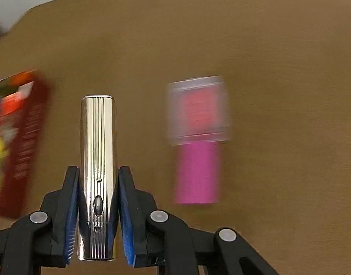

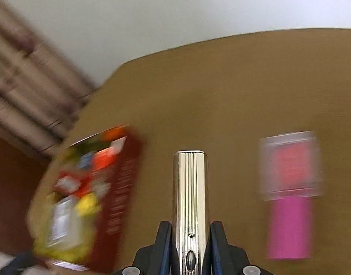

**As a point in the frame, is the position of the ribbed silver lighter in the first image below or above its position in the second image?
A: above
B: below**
A: above

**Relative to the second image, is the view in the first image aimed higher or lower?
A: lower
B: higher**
A: lower

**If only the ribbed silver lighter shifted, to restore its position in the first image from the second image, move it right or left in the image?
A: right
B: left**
B: left

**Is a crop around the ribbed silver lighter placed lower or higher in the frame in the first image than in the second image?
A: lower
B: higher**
B: higher

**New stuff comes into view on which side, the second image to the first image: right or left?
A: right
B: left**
A: right

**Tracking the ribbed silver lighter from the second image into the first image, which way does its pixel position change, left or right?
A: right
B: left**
B: left

